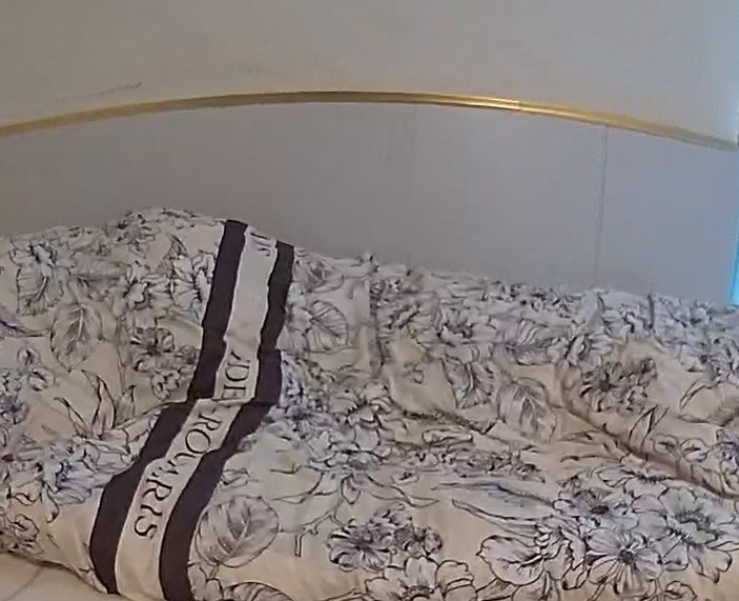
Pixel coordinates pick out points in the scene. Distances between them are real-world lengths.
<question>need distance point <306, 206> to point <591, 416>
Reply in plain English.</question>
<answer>roughly 0.75 metres</answer>
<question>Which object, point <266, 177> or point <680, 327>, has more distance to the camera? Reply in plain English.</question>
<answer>Point <266, 177>, by depth.</answer>
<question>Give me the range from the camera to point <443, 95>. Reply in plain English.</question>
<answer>It's roughly 1.31 metres from the lens.</answer>
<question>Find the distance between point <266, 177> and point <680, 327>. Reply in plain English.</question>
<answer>Just about 0.86 metres.</answer>
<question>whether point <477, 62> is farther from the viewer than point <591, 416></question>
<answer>yes</answer>
